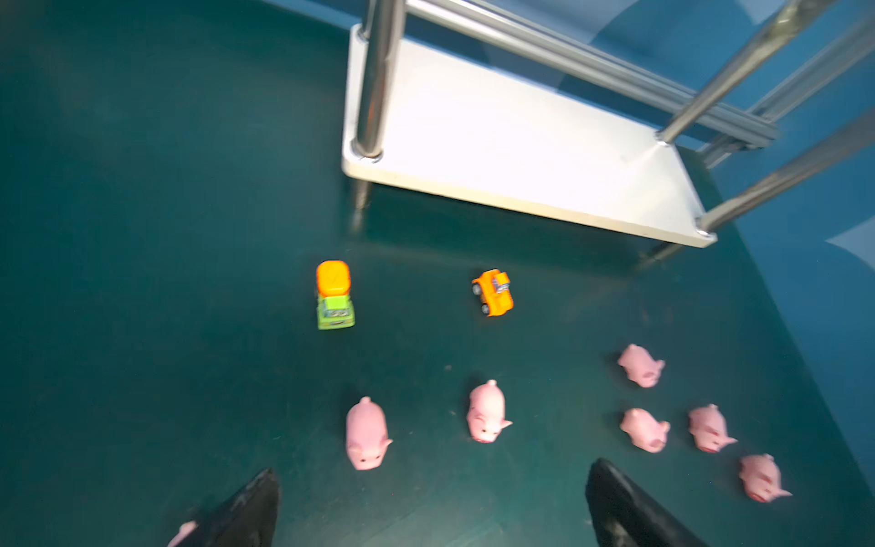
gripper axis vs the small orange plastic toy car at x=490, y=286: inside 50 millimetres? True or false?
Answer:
false
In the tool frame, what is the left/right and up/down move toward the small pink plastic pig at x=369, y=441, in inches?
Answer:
2 to the left, 4 down
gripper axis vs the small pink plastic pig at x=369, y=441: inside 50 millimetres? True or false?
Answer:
false
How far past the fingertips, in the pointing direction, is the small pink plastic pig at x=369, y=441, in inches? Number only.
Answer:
4
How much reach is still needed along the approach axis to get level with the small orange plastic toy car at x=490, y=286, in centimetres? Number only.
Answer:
23
